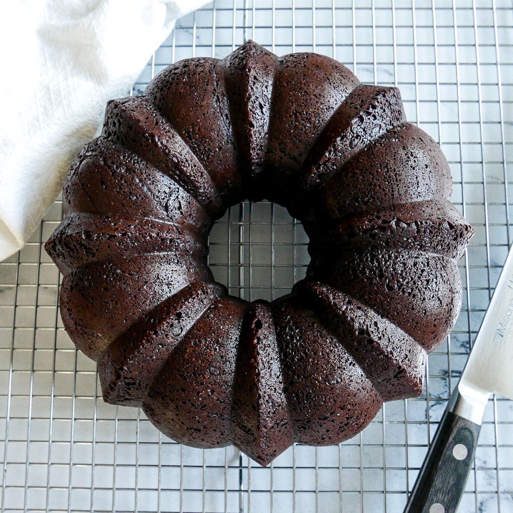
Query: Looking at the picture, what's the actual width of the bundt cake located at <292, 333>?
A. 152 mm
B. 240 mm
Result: B. 240 mm
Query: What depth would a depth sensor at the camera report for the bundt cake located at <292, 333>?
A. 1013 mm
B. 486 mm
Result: B. 486 mm
